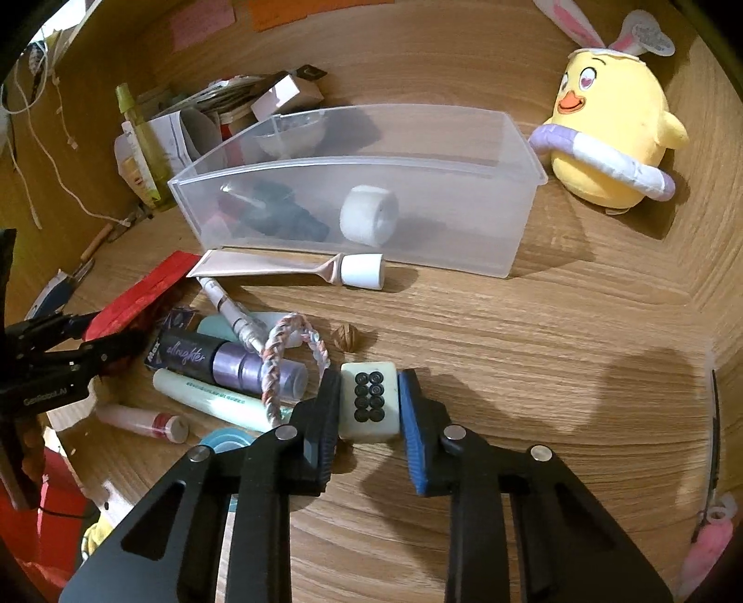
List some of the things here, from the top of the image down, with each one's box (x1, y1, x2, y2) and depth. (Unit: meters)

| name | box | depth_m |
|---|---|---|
| clear plastic bin | [169, 104, 547, 277] | 0.134 |
| white tape roll | [340, 185, 399, 247] | 0.164 |
| white squeeze tube | [187, 250, 385, 290] | 0.163 |
| white squeeze tube | [197, 277, 268, 354] | 0.129 |
| mint green tube | [197, 310, 302, 347] | 0.157 |
| purple cosmetic bottle | [160, 329, 308, 401] | 0.127 |
| white squeeze tube | [153, 369, 292, 433] | 0.116 |
| blue tape roll | [200, 428, 256, 512] | 0.108 |

